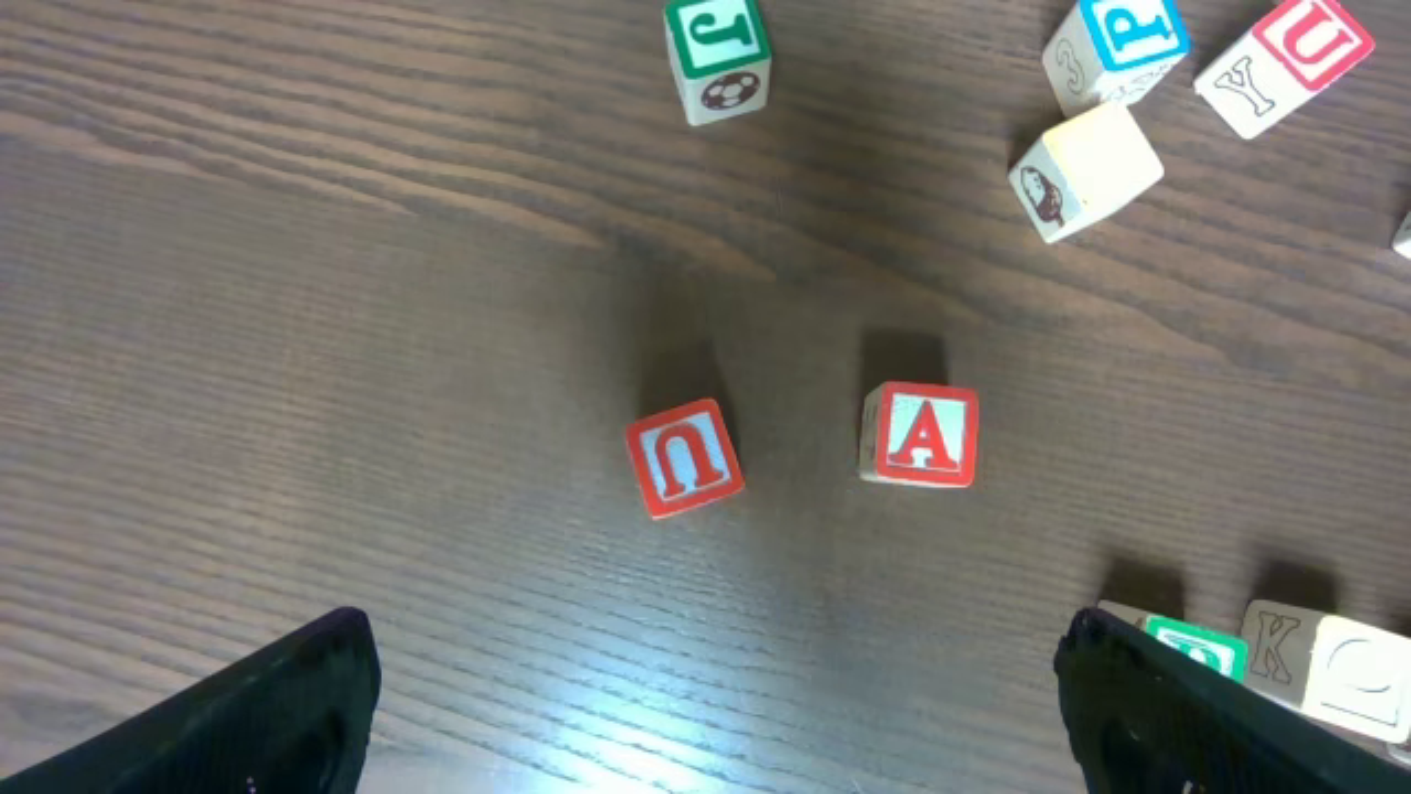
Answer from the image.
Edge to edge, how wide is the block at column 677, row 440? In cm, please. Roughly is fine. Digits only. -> 3
